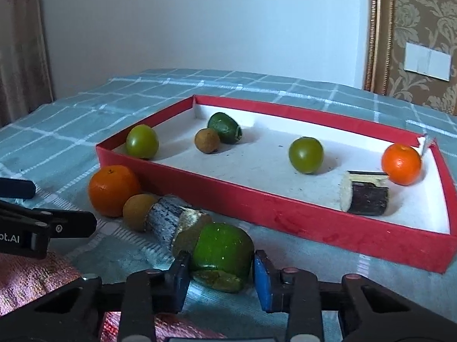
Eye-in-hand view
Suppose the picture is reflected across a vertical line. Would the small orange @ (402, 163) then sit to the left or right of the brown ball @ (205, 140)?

Left.

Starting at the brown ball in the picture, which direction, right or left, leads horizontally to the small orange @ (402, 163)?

Right.

